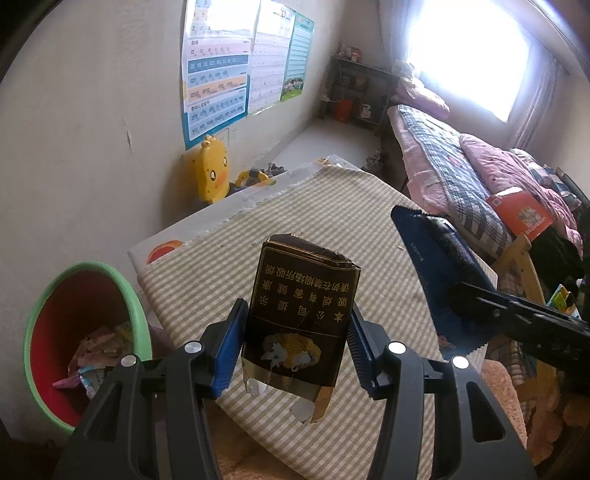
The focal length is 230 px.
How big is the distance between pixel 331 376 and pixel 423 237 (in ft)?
0.39

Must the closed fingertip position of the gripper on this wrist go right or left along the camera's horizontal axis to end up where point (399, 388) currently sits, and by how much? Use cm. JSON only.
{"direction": "right", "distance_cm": 3.3}

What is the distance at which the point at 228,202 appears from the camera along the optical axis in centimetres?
38.6

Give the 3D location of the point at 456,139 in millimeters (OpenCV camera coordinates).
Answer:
(1106, -750, 1127)

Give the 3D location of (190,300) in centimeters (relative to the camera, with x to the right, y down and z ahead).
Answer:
(-13.2, 6.5, 26.0)

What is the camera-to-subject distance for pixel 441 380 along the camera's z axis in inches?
2.40

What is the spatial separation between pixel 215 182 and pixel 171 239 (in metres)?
0.43

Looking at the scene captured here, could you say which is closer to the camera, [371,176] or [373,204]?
[373,204]

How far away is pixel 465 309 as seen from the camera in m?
0.11

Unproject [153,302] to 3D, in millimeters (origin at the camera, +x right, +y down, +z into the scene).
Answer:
(-183, 70, 247)

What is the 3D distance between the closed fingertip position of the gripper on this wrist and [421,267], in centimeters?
9.5

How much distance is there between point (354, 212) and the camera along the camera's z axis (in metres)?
0.42

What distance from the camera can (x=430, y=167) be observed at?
626 millimetres

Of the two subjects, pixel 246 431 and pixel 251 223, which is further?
pixel 251 223

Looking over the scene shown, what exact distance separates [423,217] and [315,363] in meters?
0.13

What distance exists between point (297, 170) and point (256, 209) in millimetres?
163

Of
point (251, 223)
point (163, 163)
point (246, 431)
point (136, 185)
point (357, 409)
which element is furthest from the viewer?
point (163, 163)

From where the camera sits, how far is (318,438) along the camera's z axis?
0.18 meters

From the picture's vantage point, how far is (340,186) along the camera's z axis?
1.539ft

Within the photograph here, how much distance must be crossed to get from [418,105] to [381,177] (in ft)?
3.32

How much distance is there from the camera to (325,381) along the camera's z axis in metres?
0.10

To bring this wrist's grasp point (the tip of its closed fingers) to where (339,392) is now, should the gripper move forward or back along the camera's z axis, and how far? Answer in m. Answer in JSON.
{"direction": "forward", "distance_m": 0.086}

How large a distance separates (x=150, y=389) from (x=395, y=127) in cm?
162.6

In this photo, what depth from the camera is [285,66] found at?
935mm

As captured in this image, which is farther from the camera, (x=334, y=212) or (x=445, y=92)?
(x=445, y=92)

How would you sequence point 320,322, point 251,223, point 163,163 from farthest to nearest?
point 163,163 > point 251,223 > point 320,322

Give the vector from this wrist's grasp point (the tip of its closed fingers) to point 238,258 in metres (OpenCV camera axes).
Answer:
(-0.079, -0.021, 0.183)
